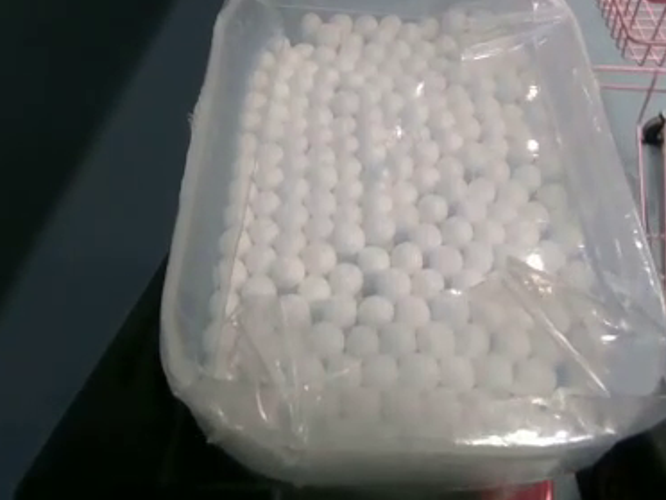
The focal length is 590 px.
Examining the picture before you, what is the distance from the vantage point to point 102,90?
23.1cm

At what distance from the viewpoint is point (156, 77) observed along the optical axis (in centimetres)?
23.2

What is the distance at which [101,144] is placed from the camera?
0.707 ft

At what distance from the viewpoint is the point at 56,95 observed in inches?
9.12

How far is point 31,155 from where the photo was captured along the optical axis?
8.47 inches

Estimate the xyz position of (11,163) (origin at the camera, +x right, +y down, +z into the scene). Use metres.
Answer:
(-0.117, -0.031, 0.214)

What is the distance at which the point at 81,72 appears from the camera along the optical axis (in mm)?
238

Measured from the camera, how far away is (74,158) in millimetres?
212

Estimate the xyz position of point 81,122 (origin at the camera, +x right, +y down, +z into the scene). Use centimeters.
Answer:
(-9.5, -4.8, 22.2)

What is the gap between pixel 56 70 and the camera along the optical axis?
240 millimetres

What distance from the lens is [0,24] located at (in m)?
0.261
